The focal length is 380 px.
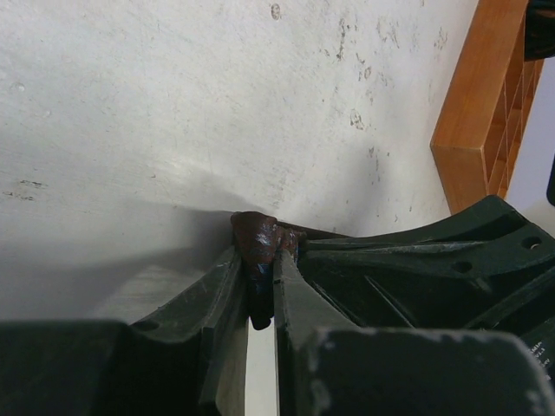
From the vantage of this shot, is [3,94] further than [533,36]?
No

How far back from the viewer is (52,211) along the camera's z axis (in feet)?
0.362

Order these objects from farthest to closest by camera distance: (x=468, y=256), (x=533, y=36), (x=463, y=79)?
(x=533, y=36) → (x=463, y=79) → (x=468, y=256)

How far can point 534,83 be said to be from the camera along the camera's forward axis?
0.580 metres

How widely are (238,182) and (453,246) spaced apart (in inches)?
4.42

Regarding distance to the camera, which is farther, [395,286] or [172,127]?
[395,286]

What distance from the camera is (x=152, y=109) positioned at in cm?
13.0

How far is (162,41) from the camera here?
12.8 cm

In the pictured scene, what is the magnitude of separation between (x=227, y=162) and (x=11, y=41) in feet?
0.284

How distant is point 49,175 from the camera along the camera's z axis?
10.8 cm

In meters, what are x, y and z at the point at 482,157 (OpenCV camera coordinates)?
(0.200, -0.049, 0.367)

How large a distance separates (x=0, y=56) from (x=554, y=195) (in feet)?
0.830

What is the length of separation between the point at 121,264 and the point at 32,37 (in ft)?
0.244

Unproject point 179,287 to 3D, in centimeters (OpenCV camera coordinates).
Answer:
(-4.1, 3.3, 15.6)

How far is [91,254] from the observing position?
12.3 centimetres

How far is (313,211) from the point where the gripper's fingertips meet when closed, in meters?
0.086

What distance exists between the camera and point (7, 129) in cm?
9.8

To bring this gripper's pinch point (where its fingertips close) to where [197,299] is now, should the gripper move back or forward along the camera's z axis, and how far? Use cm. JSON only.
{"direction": "back", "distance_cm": 5.8}

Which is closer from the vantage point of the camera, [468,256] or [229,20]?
[229,20]

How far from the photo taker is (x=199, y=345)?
0.200 feet

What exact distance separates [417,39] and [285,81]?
0.181 m

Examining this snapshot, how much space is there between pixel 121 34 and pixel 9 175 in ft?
0.179

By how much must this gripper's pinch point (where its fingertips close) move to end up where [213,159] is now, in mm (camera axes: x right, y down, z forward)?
(-20, -39, 8)

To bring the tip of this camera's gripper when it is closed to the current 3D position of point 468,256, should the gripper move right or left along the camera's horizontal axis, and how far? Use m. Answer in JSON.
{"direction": "right", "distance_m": 0.100}

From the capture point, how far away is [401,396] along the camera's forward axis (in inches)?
1.16

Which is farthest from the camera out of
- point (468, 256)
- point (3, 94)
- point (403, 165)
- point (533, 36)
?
point (533, 36)

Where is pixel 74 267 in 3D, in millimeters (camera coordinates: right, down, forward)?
(-65, 19, 119)
